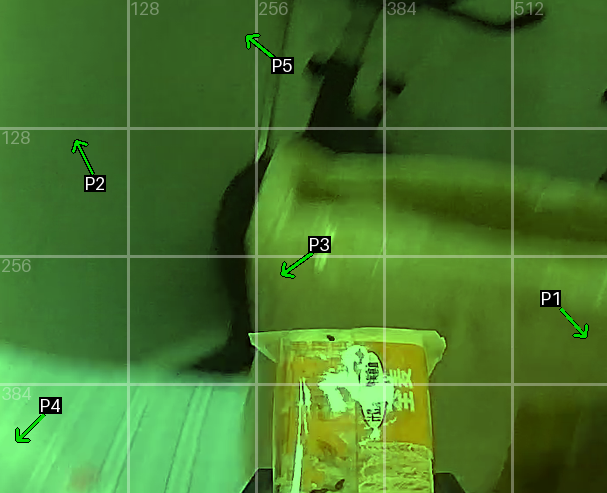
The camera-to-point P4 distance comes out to 0.46 meters.
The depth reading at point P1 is 0.24 meters.
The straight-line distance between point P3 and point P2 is 1.12 meters.
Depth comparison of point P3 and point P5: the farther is point P5.
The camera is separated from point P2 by 1.25 meters.
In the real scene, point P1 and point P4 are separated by 0.42 meters, point to point.
